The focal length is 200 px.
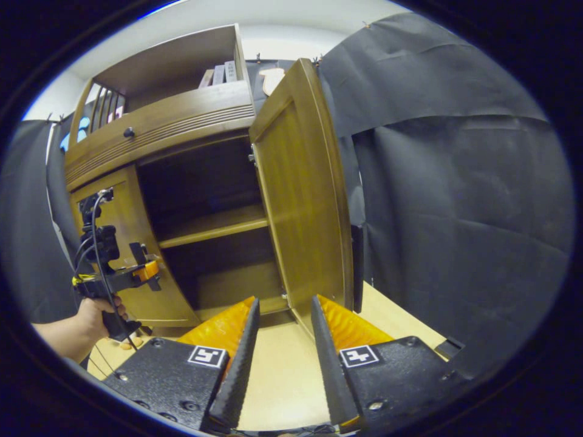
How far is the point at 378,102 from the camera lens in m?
0.65

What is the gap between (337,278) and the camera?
6.78 inches

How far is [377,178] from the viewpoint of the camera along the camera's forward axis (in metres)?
0.93

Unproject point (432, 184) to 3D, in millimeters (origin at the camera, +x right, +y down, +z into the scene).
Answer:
(518, -146, 572)

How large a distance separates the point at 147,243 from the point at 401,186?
2.960ft

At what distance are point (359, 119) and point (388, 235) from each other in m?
0.70

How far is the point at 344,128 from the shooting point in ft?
3.23

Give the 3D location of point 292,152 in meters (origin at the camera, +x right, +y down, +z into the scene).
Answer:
(0.001, -0.079, 0.193)

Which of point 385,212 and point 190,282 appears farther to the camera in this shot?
point 385,212

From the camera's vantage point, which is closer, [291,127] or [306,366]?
[291,127]

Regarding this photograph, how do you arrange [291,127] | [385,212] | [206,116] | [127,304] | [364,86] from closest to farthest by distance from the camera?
[291,127] → [206,116] → [127,304] → [364,86] → [385,212]

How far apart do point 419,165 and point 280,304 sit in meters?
0.74

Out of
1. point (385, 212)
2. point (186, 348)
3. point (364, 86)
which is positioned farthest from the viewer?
point (385, 212)

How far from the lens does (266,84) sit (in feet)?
3.00

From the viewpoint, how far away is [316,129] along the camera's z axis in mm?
134

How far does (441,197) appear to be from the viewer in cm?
54.9

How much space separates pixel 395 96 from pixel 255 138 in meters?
0.67

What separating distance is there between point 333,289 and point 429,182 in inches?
25.89

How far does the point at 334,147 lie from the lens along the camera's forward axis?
0.433ft

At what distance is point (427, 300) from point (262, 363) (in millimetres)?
749

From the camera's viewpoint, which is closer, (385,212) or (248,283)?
(248,283)

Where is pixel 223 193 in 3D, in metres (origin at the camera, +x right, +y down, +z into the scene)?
(-0.239, -0.102, 0.652)

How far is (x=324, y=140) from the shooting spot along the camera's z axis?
0.427ft
